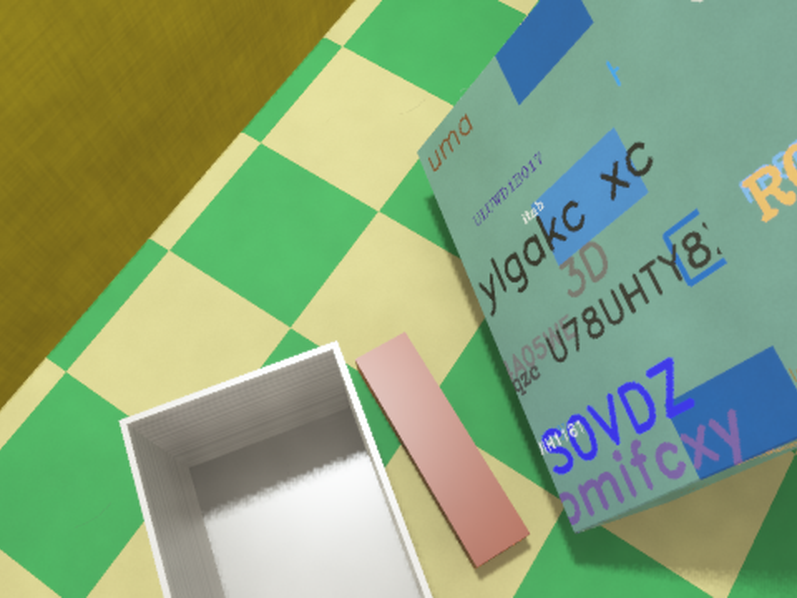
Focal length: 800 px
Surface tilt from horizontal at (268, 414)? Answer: 90°
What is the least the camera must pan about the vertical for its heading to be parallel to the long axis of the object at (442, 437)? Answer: 27°
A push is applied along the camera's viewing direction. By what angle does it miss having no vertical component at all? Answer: 68°
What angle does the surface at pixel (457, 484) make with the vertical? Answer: 90°
